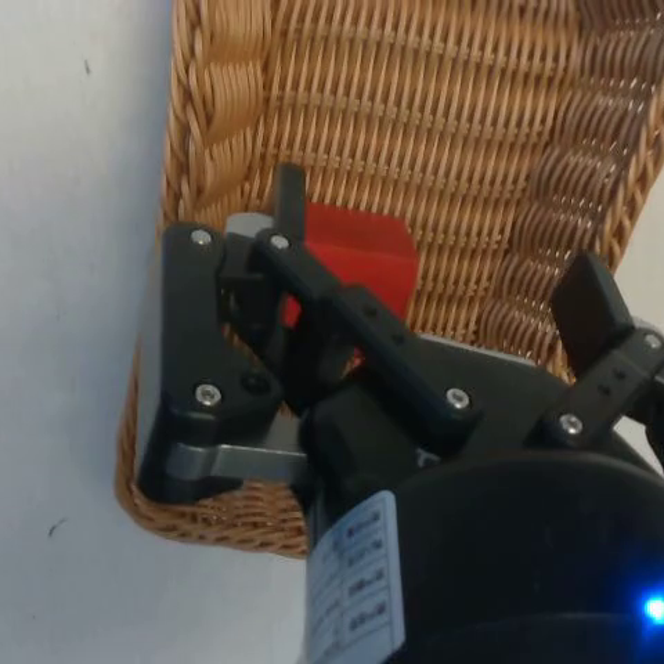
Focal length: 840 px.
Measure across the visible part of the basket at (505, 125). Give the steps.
Real span ≈ 18.9 cm
Edges: (166, 152), (649, 187)
Span in the image = √((649 - 166)² + (187 - 152)²) = 484 px
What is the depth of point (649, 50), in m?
0.328
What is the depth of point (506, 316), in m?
0.404
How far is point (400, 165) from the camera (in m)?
0.374
